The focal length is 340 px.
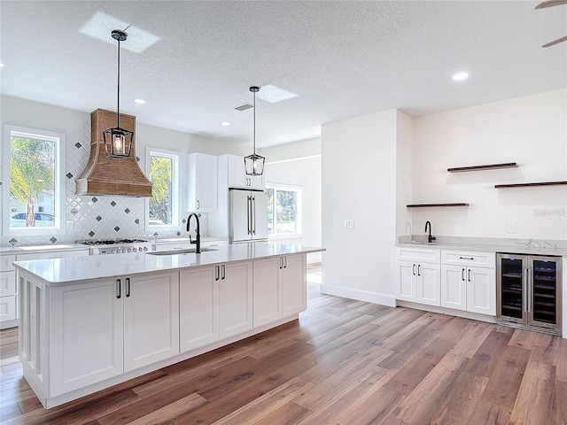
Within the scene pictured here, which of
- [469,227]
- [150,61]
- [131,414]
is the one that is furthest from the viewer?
[469,227]

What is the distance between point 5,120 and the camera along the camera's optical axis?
409 centimetres

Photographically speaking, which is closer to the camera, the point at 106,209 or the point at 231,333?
the point at 231,333

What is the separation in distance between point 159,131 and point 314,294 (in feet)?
12.0

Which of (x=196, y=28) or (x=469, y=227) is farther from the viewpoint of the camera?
(x=469, y=227)

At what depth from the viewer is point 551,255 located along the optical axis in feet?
11.5

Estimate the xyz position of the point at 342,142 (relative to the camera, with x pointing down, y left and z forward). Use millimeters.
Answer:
(-1067, -893, 5137)

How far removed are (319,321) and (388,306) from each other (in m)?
1.18

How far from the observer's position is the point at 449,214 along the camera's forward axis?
4.67m

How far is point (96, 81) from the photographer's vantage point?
11.7 ft

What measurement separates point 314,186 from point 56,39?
277 inches

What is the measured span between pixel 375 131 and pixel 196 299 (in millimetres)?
3345

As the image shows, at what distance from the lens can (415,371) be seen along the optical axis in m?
2.70

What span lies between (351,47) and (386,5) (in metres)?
0.57

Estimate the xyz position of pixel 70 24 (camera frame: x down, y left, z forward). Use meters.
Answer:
(-1.40, 1.59, 2.52)

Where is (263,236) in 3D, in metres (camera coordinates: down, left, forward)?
(0.46, 0.38, 6.43)

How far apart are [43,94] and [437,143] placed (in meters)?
5.09

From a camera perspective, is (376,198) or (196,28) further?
(376,198)

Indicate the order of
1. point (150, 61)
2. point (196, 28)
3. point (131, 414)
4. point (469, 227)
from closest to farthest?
point (131, 414) → point (196, 28) → point (150, 61) → point (469, 227)

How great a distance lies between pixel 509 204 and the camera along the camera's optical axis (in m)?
4.17

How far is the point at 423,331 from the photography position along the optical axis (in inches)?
143

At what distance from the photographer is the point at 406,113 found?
4770 mm

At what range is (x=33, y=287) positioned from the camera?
2.36 m
